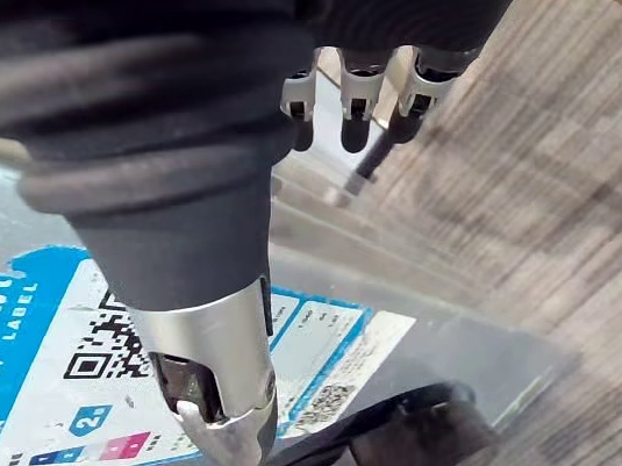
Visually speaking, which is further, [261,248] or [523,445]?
[523,445]

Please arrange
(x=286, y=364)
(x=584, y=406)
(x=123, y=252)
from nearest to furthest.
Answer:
(x=123, y=252) → (x=286, y=364) → (x=584, y=406)

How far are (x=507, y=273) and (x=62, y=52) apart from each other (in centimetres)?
65.5

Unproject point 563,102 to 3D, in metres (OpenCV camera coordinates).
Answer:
(0.415, -0.214, 0.589)

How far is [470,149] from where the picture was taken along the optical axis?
67.2 centimetres

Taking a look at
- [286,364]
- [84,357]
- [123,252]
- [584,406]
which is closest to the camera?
[123,252]

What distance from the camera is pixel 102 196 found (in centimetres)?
4.7

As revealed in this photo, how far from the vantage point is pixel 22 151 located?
2.42 inches

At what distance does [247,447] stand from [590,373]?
0.602 meters

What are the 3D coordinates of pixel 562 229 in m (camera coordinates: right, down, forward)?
(0.388, -0.005, 0.552)

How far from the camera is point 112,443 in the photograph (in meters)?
0.121

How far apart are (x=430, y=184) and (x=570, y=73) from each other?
10.93 inches

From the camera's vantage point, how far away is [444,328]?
0.200 m

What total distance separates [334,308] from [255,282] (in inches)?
3.37

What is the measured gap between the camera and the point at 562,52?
605 mm

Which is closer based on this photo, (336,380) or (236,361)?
(236,361)

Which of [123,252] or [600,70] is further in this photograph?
[600,70]

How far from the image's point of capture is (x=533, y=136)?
607 mm

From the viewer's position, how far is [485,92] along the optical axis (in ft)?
2.217

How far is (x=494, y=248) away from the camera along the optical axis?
608 millimetres

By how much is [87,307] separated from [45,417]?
1.72 inches

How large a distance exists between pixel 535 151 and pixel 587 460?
463 millimetres

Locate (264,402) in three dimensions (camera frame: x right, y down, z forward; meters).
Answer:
(-0.010, 0.036, 0.074)
